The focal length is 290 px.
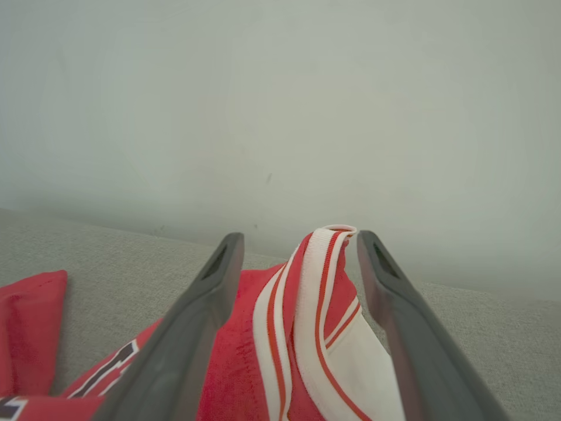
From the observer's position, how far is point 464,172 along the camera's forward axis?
0.322m

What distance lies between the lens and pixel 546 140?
0.910 ft

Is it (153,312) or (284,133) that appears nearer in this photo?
(153,312)

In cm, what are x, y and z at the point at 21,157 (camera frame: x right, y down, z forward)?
(-45.0, -9.1, 53.5)

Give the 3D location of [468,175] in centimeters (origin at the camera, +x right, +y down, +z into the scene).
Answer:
(22.4, -4.3, 32.3)

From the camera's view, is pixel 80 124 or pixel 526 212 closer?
pixel 526 212

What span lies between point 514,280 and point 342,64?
0.382m

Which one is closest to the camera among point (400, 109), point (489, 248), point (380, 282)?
point (380, 282)

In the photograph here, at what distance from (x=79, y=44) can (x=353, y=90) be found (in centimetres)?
34.5

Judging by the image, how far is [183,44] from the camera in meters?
0.348

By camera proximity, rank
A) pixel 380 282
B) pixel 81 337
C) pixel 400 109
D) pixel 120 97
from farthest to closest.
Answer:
pixel 120 97 → pixel 400 109 → pixel 81 337 → pixel 380 282

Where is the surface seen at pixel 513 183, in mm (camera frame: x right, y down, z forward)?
(274, -33, 310)

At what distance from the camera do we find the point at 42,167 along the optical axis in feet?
1.747

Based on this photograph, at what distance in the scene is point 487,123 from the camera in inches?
11.39

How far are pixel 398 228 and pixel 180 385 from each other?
378 millimetres

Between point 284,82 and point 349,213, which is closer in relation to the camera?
point 284,82

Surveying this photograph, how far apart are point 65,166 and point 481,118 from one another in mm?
617

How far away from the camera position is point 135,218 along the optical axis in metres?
0.535

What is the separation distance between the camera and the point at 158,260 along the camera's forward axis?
0.279 metres

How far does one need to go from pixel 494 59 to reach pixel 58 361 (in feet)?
1.430

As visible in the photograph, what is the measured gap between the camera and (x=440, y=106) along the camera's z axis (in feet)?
0.971

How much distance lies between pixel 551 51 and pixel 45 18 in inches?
22.19

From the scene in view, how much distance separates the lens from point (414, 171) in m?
0.340
